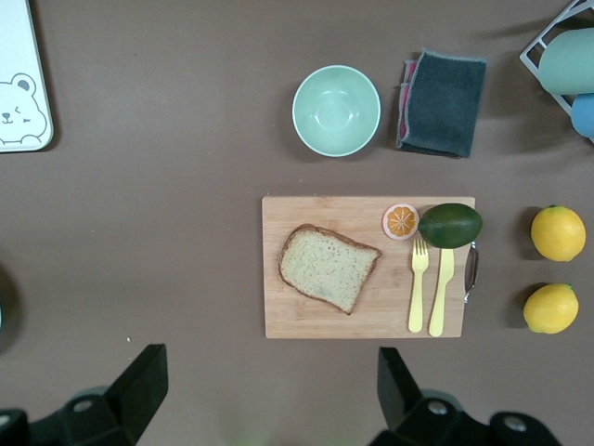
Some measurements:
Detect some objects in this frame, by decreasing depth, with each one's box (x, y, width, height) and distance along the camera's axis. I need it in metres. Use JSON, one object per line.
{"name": "wooden cutting board", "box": [263, 196, 212, 142], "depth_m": 0.592}
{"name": "yellow knife", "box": [429, 249, 26, 87], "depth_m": 0.569}
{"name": "yellow fork", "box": [408, 239, 21, 94], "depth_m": 0.560}
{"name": "bread slice", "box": [278, 224, 103, 90], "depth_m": 0.558}
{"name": "orange slice", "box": [382, 203, 38, 38], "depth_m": 0.554}
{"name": "yellow lemon", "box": [523, 283, 55, 51], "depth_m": 0.545}
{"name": "white bear tray", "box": [0, 0, 53, 152], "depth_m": 0.540}
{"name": "mint green bowl", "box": [292, 65, 89, 92], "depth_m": 0.524}
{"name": "yellow lemon", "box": [531, 205, 55, 56], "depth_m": 0.523}
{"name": "dark teal folded cloth", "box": [397, 50, 89, 108], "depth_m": 0.516}
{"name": "green avocado", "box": [419, 203, 64, 46], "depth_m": 0.498}
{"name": "teal cup", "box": [538, 28, 56, 67], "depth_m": 0.447}

